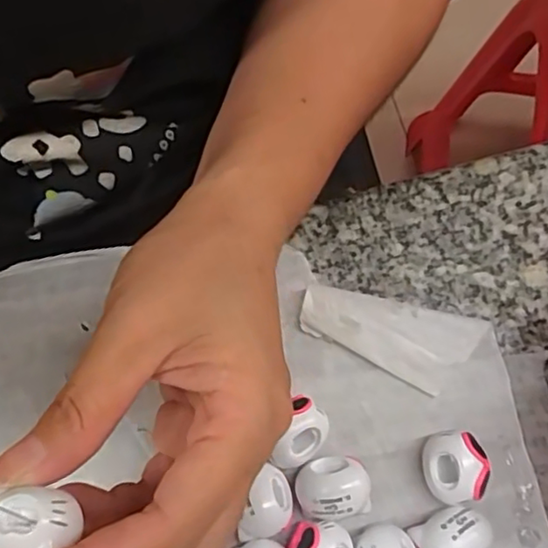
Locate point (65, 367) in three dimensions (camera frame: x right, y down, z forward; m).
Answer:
(-0.079, 0.036, 0.230)

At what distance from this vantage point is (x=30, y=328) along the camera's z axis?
0.23m

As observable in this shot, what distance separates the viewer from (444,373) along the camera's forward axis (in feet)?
0.75

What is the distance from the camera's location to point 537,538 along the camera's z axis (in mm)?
213

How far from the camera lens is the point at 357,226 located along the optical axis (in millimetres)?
251

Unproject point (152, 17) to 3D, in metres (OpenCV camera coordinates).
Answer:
(-0.043, -0.090, 0.234)

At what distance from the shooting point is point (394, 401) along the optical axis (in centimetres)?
22.8

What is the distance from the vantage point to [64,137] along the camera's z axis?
10.55 inches

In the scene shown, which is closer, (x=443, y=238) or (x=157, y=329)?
(x=157, y=329)

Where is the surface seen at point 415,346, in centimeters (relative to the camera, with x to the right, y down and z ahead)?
(5.2, 2.7, 22.8)

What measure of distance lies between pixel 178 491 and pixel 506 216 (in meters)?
0.18

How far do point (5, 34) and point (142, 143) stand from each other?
90mm

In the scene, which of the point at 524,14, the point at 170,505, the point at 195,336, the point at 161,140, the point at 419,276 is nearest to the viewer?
the point at 170,505

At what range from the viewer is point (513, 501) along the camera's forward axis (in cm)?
21.8

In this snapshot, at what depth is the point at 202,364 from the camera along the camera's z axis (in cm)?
15.6

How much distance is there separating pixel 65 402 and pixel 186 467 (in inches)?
1.42

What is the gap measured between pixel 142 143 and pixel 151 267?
0.446 feet

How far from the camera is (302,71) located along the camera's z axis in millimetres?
237

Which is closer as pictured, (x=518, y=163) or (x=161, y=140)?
(x=518, y=163)

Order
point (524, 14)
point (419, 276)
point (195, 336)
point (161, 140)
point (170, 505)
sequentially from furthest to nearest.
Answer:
point (524, 14)
point (161, 140)
point (419, 276)
point (195, 336)
point (170, 505)

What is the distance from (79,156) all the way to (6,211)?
41mm

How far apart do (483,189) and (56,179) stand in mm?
181

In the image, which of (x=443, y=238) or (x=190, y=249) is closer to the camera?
(x=190, y=249)
